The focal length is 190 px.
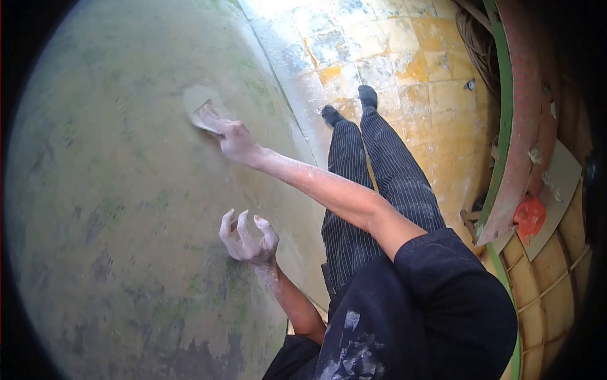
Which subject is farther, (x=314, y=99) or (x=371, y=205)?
(x=314, y=99)

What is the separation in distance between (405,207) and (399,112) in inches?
30.51

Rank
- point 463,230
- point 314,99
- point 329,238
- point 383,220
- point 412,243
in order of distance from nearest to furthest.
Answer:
point 412,243, point 383,220, point 329,238, point 314,99, point 463,230

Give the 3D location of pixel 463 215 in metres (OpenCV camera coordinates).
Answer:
(1.538, 0.155, 1.370)

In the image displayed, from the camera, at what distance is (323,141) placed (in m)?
1.140

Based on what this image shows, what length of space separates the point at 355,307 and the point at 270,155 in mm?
296

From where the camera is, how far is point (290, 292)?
14.69 inches

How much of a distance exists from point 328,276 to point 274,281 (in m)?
0.223

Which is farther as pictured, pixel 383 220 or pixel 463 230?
pixel 463 230

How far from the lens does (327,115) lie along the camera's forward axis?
1002 mm

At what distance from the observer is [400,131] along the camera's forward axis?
1033mm

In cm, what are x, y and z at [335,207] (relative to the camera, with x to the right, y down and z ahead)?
(5.9, 1.4, 33.8)

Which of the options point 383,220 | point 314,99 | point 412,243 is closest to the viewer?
point 412,243

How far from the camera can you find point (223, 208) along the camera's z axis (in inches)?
13.87

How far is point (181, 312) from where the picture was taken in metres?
0.197

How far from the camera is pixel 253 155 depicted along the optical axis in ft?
1.133

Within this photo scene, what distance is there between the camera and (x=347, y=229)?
1.760ft

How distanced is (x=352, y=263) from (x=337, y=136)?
70.3 centimetres

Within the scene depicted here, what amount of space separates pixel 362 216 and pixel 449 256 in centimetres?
16.9

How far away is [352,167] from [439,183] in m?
0.963

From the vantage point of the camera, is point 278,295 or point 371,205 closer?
point 371,205

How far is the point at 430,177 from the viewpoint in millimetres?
1228

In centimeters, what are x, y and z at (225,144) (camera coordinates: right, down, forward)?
(-14.5, -10.5, 33.7)
